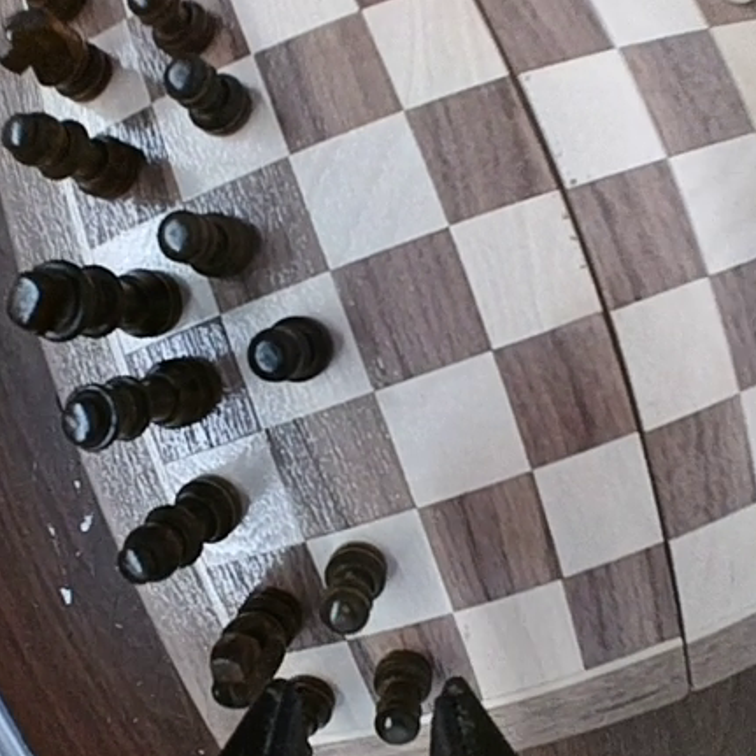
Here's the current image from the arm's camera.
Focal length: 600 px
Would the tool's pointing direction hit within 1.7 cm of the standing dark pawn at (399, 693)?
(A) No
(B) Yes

A

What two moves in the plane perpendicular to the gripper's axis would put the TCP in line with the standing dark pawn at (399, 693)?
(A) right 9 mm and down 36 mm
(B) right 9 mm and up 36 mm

A

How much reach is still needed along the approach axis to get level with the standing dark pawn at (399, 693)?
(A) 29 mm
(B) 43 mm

A

